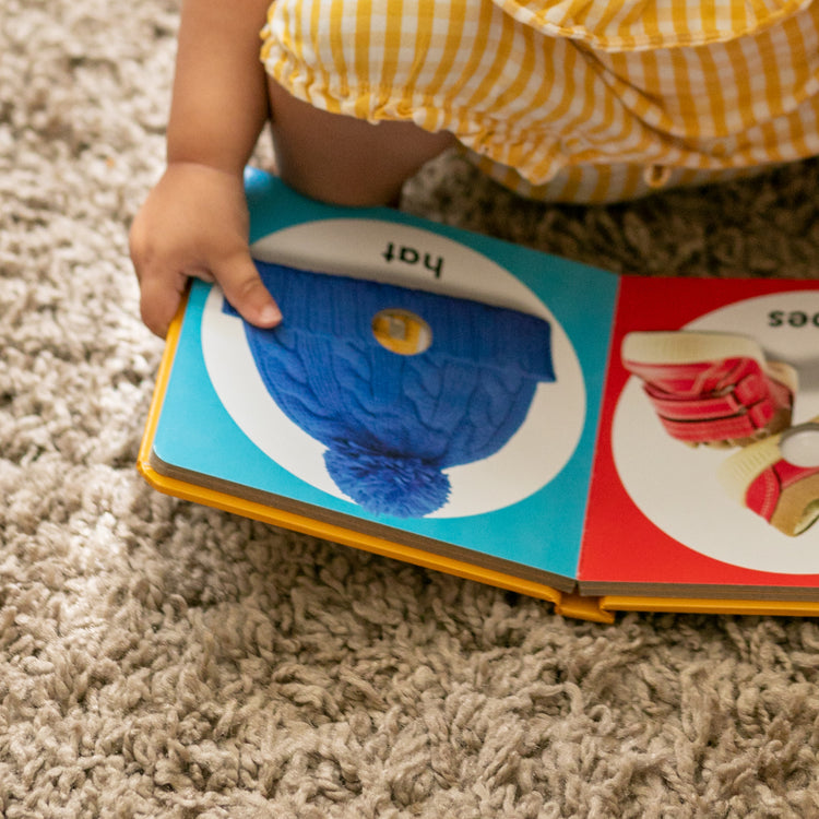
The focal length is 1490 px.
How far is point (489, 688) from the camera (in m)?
0.53
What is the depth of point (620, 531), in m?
0.53
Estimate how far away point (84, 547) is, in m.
0.54
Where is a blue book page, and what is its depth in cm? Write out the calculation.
Location: (400, 381)
Edge pixels: (184, 329), (596, 427)
Size in pixels = √((596 − 184)² + (427 − 329)²) = 423 px
Real size ≈ 15.5 cm
Distance = focal length × real size / size in pixels = 1490 × 15.5 / 423 = 54.6 cm
